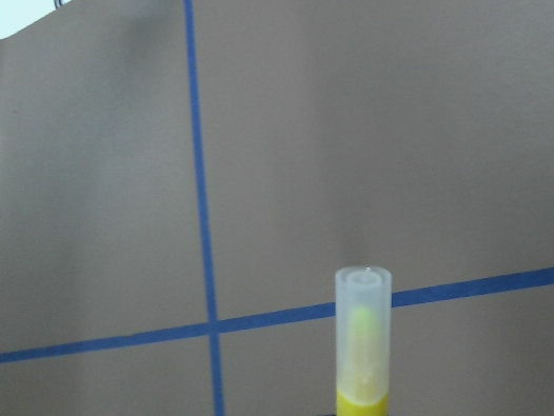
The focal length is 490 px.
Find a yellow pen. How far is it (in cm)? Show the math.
Location: (363, 286)
Endpoints: (336, 351), (389, 351)
Size in the image = 389 - 336 = 53 px
Physical size ~ 2.0 cm
Depth = focal length * physical size / size in the image = 490 * 2.0 / 53 = 18.5 cm
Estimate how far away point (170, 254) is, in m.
0.437
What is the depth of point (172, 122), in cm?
47.3
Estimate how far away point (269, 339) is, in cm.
37.2
